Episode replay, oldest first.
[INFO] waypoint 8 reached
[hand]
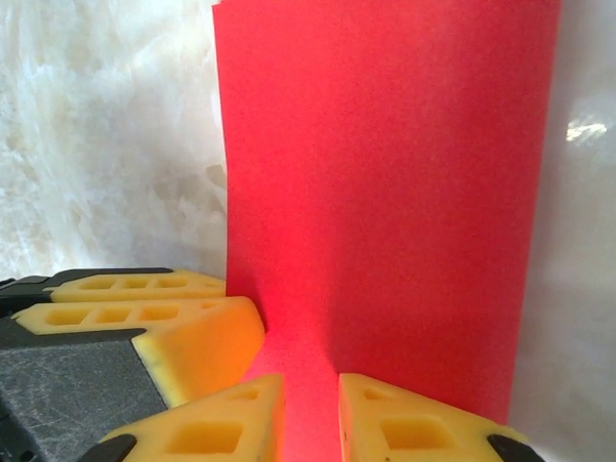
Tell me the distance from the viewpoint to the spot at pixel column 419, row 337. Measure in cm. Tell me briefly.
Estimated at 9.4 cm.
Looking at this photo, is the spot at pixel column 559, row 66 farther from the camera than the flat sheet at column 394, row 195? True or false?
False.
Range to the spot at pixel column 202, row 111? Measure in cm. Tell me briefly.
Looks like 12.9 cm.
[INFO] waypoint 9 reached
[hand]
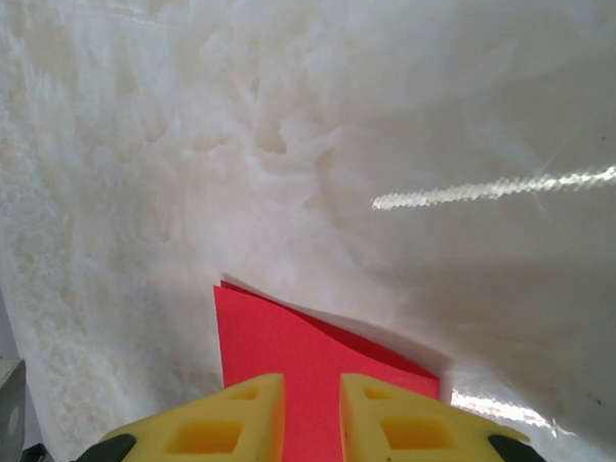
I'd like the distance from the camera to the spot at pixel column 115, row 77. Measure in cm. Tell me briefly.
About 18.9 cm.
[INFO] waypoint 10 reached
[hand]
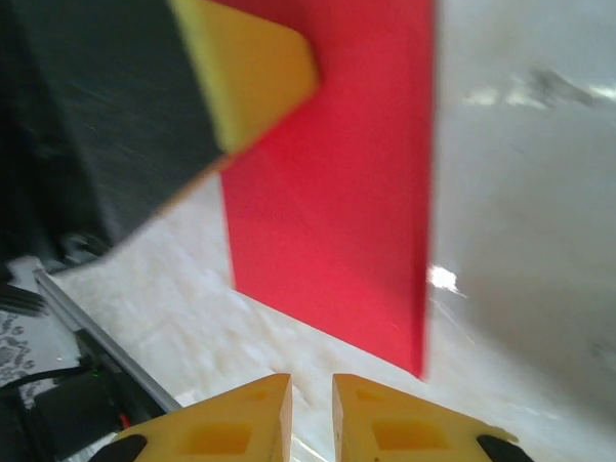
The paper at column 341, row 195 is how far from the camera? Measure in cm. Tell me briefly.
Close to 11.9 cm.
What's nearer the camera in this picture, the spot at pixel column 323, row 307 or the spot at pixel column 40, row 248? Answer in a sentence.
The spot at pixel column 40, row 248 is nearer.
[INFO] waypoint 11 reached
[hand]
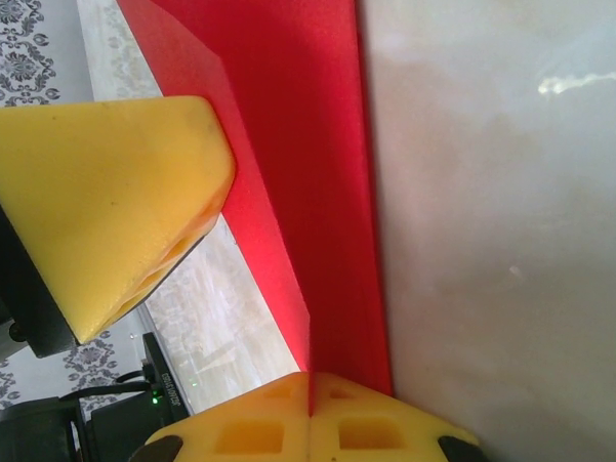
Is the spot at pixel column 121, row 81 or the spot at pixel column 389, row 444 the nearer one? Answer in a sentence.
The spot at pixel column 389, row 444 is closer.
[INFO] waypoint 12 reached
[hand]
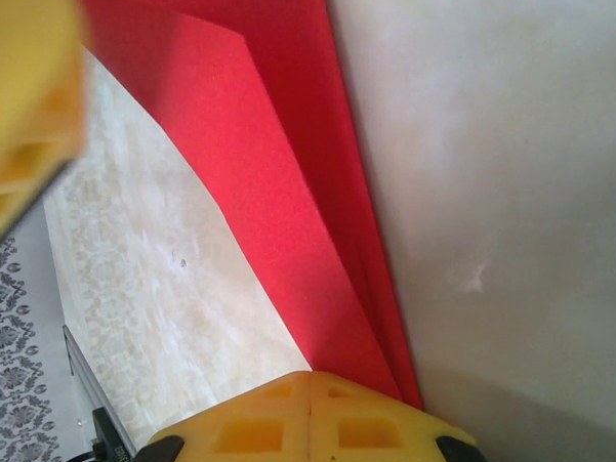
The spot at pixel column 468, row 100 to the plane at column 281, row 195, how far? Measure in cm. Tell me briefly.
Close to 3.9 cm.
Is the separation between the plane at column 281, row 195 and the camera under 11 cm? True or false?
True.
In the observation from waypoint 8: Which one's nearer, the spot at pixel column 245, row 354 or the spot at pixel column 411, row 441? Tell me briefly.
the spot at pixel column 411, row 441
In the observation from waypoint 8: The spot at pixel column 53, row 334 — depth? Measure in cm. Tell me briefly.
About 9.3 cm from the camera.
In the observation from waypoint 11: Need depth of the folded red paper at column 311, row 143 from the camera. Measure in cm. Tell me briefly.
Estimated at 7.3 cm.
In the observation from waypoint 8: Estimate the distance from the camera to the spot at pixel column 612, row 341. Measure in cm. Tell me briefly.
7.1 cm from the camera.
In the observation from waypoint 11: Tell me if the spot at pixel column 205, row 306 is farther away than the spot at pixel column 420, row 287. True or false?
True.
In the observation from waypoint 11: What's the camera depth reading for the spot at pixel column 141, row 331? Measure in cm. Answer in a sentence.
That's 48.4 cm.
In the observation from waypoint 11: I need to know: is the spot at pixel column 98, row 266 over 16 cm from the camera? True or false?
False.
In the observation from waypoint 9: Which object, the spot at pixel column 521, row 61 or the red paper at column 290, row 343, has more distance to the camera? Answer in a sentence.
That's the red paper at column 290, row 343.
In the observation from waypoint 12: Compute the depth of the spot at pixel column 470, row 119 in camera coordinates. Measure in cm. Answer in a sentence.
It's about 5.9 cm away.
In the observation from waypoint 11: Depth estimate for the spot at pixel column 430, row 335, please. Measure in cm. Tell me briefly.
6.7 cm, roughly.
